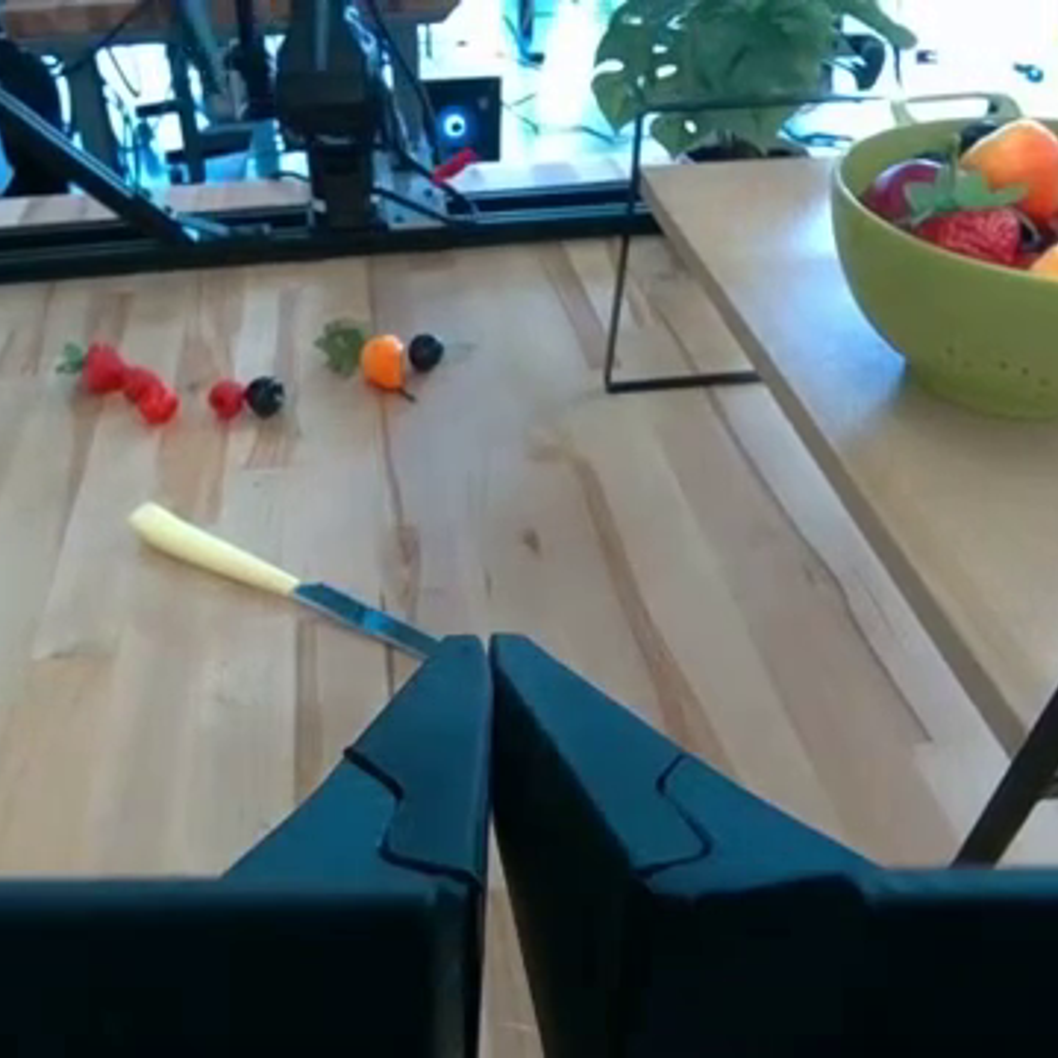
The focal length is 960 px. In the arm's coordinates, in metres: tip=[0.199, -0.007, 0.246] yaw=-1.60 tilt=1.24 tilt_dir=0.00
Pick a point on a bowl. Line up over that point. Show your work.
Bowl: pixel (1027, 348)
Going straight down, the gripper lands: below the picture
Error right in the picture ~ 0.172 m
Error up in the picture ~ 0.188 m
Picture right, in the arm's axes = (cos(yaw), sin(yaw)) = (cos(-1.60), sin(-1.60)) = (-0.029, -1.000)
Picture up, in the arm's axes = (-sin(yaw), cos(yaw)) = (1.000, -0.029)
Move = error right * picture right + error up * picture up = 0.172 * (-0.029, -1.000) + 0.188 * (1.000, -0.029) = (0.183, -0.177) m
Target = tip + move = (0.199, -0.007) + (0.183, -0.177) = (0.382, -0.184) m
Length of the move = sqrt(0.183**2 + (-0.177)**2) = 0.255 m
Lined up to begin with (within 0.02 m)? 0.255 >= 0.02, so no
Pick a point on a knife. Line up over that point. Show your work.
Knife: pixel (186, 542)
Going straight down, the gripper lands: below the picture
Error right in the picture ~ -0.153 m
Error up in the picture ~ 0.317 m
Picture right, in the arm's axes = (cos(yaw), sin(yaw)) = (cos(-1.60), sin(-1.60)) = (-0.029, -1.000)
Picture up, in the arm's axes = (-sin(yaw), cos(yaw)) = (1.000, -0.029)
Move = error right * picture right + error up * picture up = -0.153 * (-0.029, -1.000) + 0.317 * (1.000, -0.029) = (0.321, 0.144) m
Target = tip + move = (0.199, -0.007) + (0.321, 0.144) = (0.520, 0.137) m
Length of the move = sqrt(0.321**2 + 0.144**2) = 0.352 m
Lined up to begin with (within 0.02 m)? 0.352 >= 0.02, so no
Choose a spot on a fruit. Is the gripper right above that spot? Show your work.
Fruit: pixel (1015, 157)
Going straight down, the gripper lands: below the picture
Error right in the picture ~ 0.191 m
Error up in the picture ~ 0.257 m
Picture right, in the arm's axes = (cos(yaw), sin(yaw)) = (cos(-1.60), sin(-1.60)) = (-0.029, -1.000)
Picture up, in the arm's axes = (-sin(yaw), cos(yaw)) = (1.000, -0.029)
Move = error right * picture right + error up * picture up = 0.191 * (-0.029, -1.000) + 0.257 * (1.000, -0.029) = (0.251, -0.198) m
Target = tip + move = (0.199, -0.007) + (0.251, -0.198) = (0.450, -0.205) m
Length of the move = sqrt(0.251**2 + (-0.198)**2) = 0.320 m
Lined up (within 0.02 m)? 0.320 >= 0.02, so no
